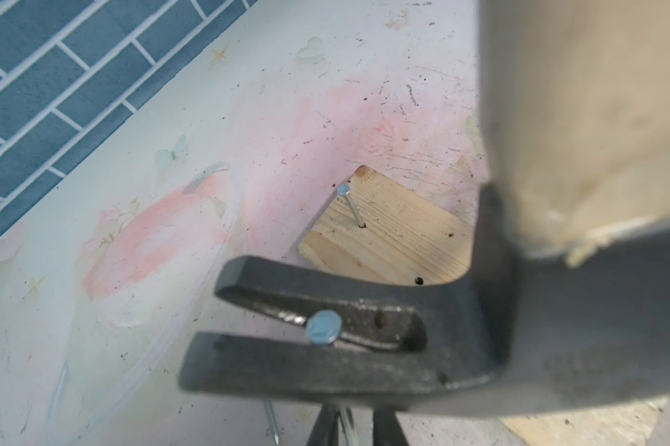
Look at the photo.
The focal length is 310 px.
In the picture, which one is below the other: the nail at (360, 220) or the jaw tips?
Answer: the jaw tips
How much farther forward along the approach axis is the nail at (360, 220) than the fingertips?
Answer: ~12.9 centimeters
